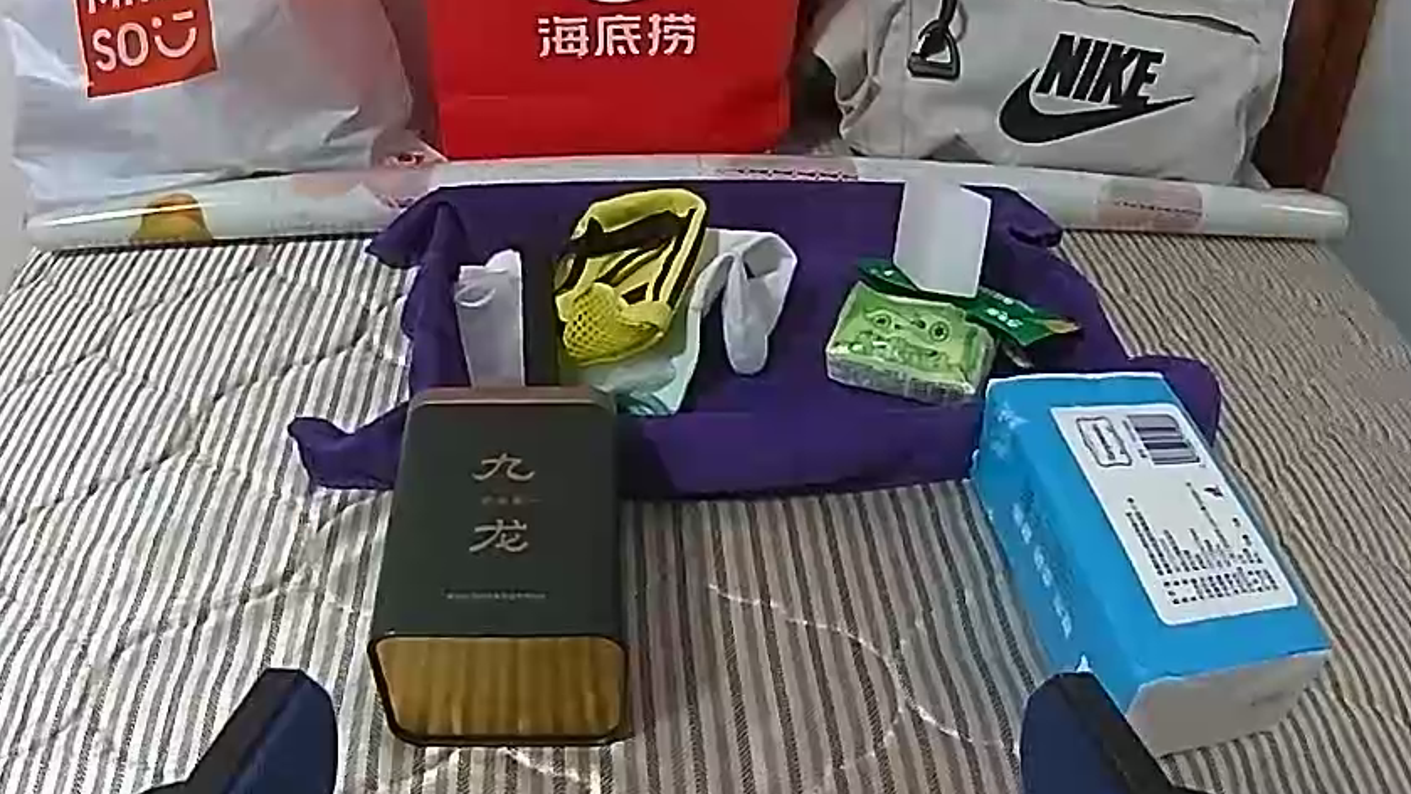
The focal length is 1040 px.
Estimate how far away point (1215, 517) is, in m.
0.352
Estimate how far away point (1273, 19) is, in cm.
62.3
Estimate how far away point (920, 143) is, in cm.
62.9
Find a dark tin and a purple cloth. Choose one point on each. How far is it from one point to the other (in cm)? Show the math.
Dark tin: pixel (500, 572), depth ≈ 31.7 cm
Purple cloth: pixel (782, 438), depth ≈ 41.7 cm
Difference across the image ≈ 10.5 cm
Depth difference = 41.7 − 31.7 = 10.0 cm
Straight-line distance = √(difference across the image² + depth difference²) = √(10.5² + 10.0²) = 14.5 cm
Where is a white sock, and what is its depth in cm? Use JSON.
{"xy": [752, 295], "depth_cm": 48.6}
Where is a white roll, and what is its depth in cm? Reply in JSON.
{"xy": [491, 320], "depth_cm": 48.5}
